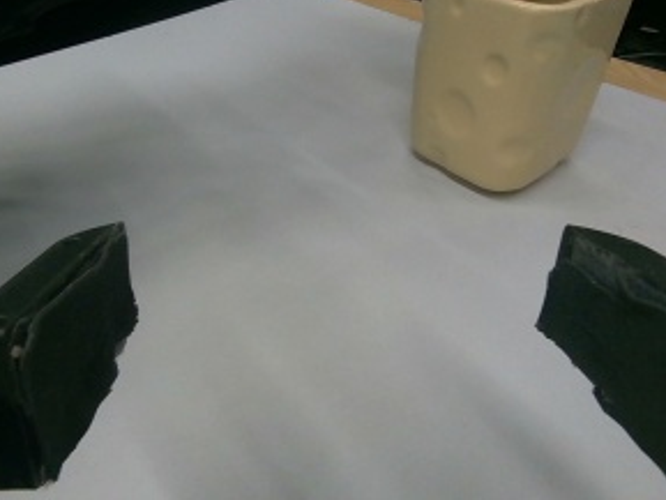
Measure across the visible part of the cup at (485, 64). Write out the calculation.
Real size ≈ 10.0 cm
Opposite edges: (418, 52), (600, 87)
Size in the image = sqrt((600 - 418)^2 + (87 - 52)^2) = 185 px
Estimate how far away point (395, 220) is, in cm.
28.5
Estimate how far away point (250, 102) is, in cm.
40.3
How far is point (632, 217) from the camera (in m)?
0.272
